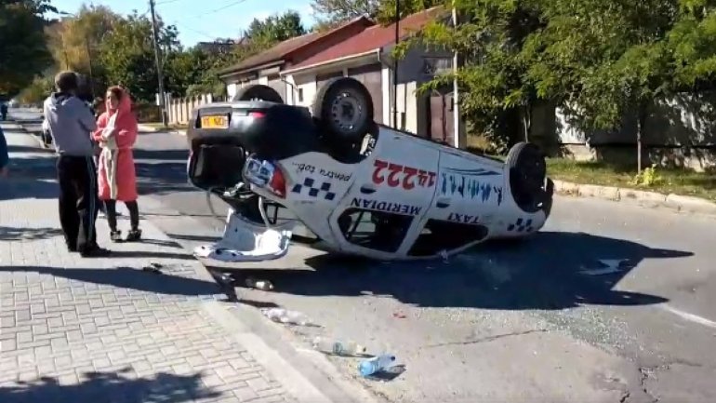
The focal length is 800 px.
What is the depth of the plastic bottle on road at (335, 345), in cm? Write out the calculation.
Edges: (311, 342), (365, 352)
Real span ≈ 35.9 cm
Apparent span = √((365 − 311)² + (352 − 342)²) = 55 px
Depth = focal length × real span / apparent span = 800 × 35.9 / 55 = 522.2 cm
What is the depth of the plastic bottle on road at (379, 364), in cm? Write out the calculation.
Edges: (357, 369), (395, 359)
Real span ≈ 24.2 cm
Apparent span = √((395 − 357)² + (369 − 359)²) = 39 px
Depth = focal length × real span / apparent span = 800 × 24.2 / 39 = 496.4 cm
